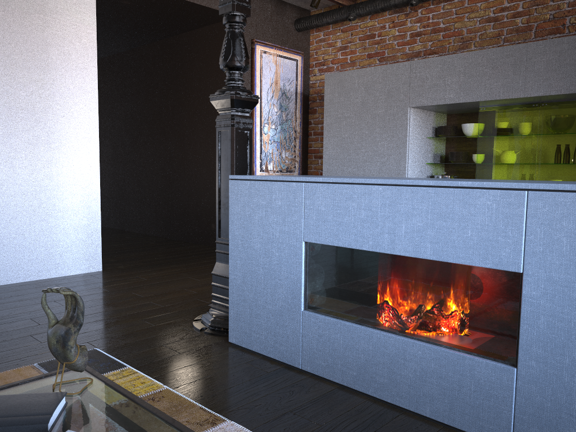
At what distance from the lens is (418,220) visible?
5.65 ft

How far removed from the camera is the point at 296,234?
2122 millimetres

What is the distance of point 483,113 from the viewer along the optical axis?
164 inches

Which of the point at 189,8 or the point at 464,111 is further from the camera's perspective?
the point at 189,8

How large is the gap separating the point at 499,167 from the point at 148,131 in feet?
13.9

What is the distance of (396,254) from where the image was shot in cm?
179

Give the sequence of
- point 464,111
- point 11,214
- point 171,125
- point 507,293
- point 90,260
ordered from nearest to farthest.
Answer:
point 507,293 < point 11,214 < point 90,260 < point 464,111 < point 171,125

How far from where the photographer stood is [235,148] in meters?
2.65

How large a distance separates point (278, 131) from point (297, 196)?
3.55 meters

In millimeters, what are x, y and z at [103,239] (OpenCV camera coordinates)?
(-2237, 244, 6057)

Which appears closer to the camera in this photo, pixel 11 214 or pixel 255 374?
pixel 255 374

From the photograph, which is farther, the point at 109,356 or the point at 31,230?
the point at 31,230

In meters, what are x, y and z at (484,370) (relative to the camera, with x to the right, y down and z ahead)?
(0.63, 0.48, 1.60)

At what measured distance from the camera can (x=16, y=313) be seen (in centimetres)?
296

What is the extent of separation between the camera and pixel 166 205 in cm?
618

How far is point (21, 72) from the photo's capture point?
364 centimetres

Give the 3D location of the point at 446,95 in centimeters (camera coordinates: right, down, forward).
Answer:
(128, -100, 403)

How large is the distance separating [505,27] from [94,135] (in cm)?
363

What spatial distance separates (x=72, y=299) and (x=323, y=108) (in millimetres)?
5077

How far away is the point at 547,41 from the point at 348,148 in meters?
1.84

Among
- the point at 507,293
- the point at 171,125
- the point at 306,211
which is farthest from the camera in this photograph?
the point at 171,125

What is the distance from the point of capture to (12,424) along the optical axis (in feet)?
2.80

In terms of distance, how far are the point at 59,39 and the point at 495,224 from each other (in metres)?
3.59
